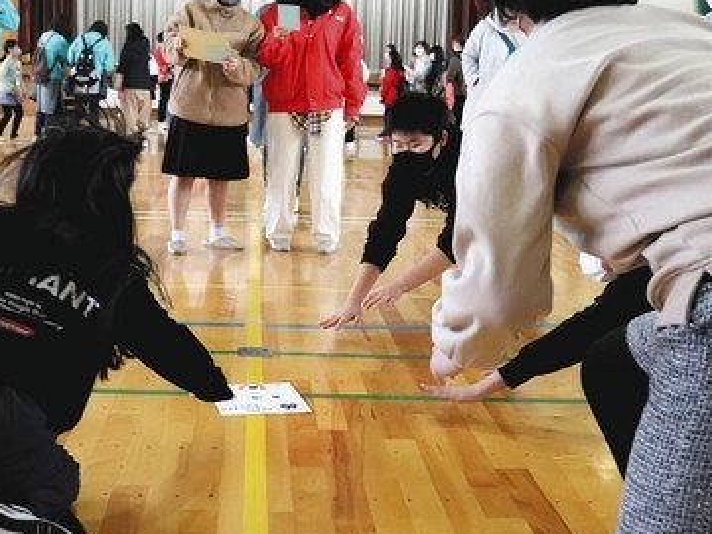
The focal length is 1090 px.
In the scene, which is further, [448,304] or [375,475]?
[375,475]

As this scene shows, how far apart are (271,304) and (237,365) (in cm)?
99

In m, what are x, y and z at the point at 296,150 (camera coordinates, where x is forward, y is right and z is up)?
(5.94, -0.32, 0.64)

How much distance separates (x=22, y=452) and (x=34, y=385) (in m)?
0.13

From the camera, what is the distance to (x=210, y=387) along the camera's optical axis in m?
2.32

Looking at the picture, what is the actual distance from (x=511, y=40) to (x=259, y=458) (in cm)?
354

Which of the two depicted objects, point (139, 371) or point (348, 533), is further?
point (139, 371)

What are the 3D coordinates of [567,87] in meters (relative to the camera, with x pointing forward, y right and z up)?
(1.24, 0.24, 0.20)

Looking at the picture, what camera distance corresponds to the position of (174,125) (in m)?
5.63

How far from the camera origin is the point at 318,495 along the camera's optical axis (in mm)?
2557

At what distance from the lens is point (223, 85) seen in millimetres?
5572

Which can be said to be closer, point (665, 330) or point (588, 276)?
point (665, 330)

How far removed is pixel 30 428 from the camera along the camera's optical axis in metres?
2.03

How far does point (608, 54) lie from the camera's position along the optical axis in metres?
1.24

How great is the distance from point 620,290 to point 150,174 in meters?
8.16

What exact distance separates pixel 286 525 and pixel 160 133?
1494 centimetres

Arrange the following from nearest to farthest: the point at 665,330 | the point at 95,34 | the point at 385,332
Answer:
the point at 665,330, the point at 385,332, the point at 95,34

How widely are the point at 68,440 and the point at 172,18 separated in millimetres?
3167

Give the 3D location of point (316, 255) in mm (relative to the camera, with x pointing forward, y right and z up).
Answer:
(5954, -217, 65)

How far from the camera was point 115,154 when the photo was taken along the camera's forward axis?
1.98 metres

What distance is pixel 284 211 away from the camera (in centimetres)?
599

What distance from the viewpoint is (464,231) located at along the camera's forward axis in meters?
1.34

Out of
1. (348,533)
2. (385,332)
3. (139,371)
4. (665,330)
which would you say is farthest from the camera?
(385,332)
